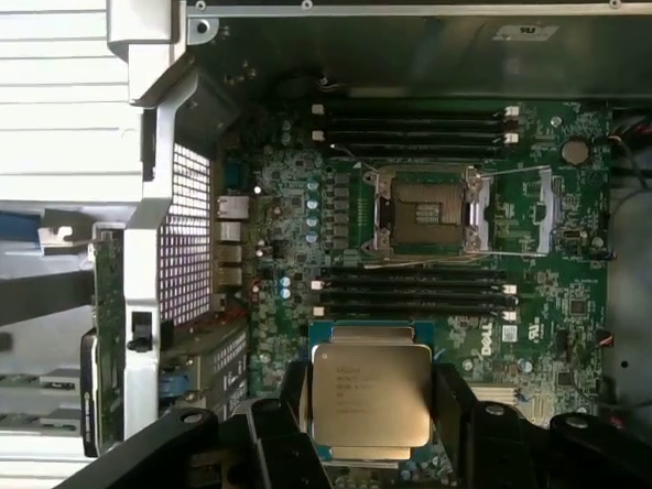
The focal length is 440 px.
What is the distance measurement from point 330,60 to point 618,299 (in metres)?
0.297

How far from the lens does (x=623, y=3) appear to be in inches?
7.60

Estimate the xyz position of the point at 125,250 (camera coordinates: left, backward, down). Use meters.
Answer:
(0.095, -0.207, 0.003)

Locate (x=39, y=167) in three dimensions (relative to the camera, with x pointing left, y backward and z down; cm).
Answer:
(25.7, -39.2, -6.9)

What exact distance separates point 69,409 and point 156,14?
0.341 m

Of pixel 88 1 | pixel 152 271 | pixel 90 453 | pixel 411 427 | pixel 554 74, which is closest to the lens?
pixel 411 427

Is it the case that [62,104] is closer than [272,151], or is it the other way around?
[272,151]

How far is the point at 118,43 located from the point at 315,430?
0.648 ft

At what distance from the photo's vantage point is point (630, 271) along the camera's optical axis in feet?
1.139

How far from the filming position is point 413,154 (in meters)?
0.345

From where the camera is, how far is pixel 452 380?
0.427ft

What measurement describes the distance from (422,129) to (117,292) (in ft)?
0.873

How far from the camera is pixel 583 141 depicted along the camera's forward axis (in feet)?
1.100

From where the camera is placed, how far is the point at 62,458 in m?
0.378

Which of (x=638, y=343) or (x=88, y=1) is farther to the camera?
(x=88, y=1)

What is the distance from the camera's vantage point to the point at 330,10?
0.662ft

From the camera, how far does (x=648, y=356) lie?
1.136 ft
